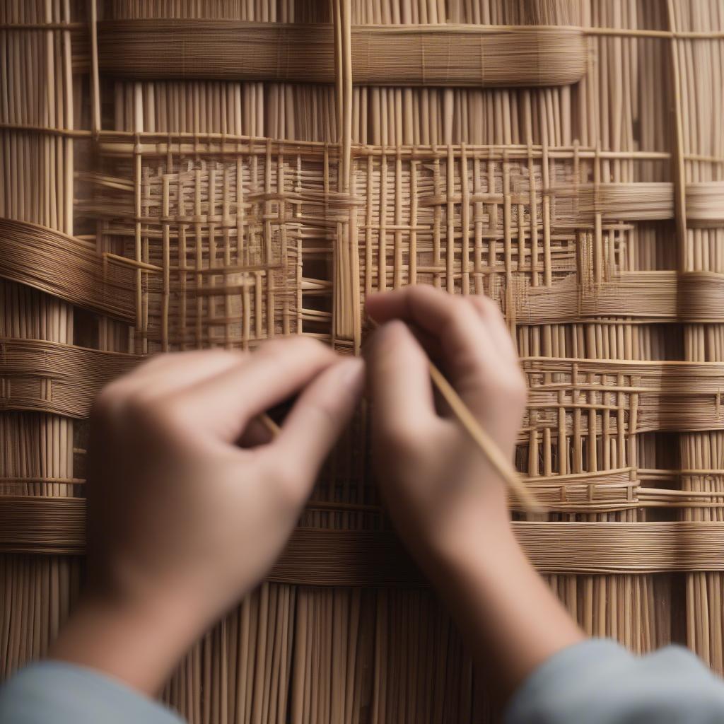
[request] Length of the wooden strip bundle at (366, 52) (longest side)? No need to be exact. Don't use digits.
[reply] Twenty-five centimetres
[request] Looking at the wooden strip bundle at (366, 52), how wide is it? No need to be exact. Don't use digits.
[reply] Three centimetres
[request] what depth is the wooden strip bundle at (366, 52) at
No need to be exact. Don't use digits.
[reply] Fifty-two centimetres
